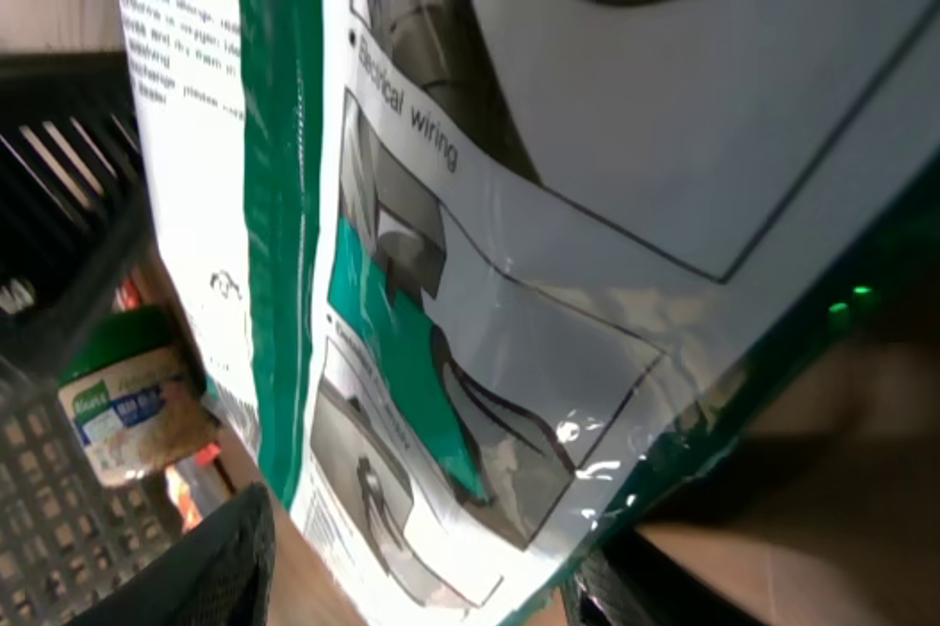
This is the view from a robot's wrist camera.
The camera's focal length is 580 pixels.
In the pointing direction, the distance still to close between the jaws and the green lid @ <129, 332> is 0.20 metres.
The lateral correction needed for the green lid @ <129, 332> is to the left.
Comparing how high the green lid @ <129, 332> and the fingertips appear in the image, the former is higher.
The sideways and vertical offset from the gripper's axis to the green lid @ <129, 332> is 0.15 metres left and 0.06 metres down.
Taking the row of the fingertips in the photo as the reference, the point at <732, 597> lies below it.
